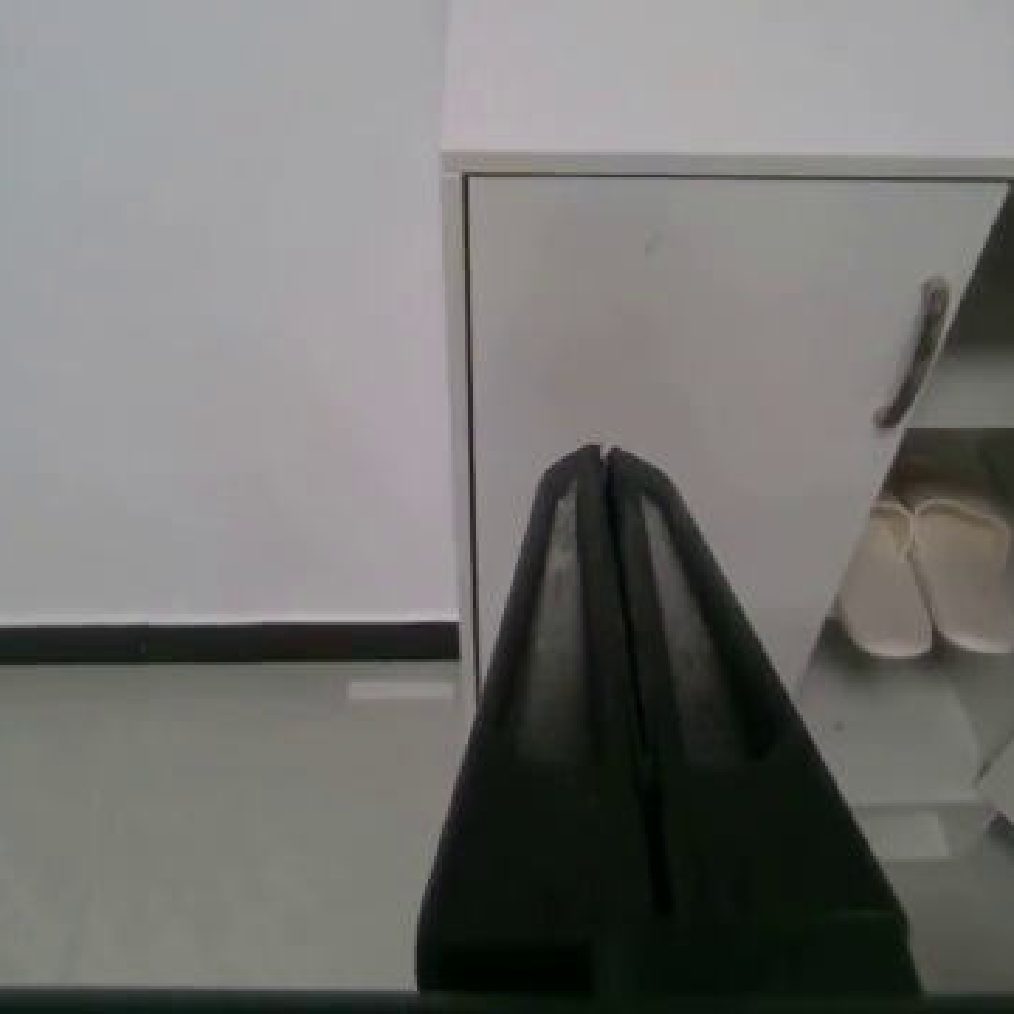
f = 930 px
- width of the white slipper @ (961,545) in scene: 9.0 centimeters
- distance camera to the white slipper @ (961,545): 89.7 centimeters
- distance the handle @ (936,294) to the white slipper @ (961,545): 46.3 centimeters
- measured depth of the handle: 50.7 centimeters
